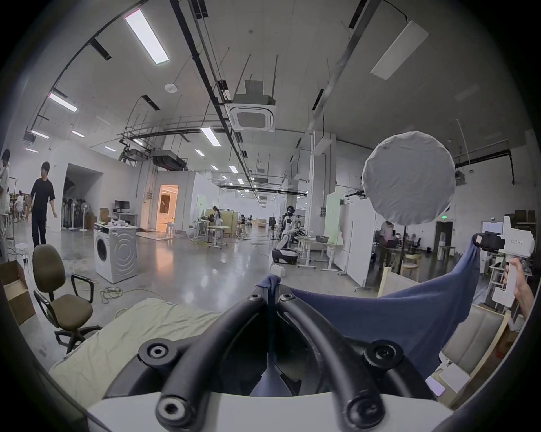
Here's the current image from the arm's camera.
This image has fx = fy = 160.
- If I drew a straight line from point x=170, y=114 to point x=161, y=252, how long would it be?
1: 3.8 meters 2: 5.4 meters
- 2
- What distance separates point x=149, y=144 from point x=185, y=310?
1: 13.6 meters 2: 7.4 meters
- 2
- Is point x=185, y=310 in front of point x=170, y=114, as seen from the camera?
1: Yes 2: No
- 1
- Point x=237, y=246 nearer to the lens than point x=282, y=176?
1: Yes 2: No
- 1
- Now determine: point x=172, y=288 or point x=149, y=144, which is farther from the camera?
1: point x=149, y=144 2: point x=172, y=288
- 1
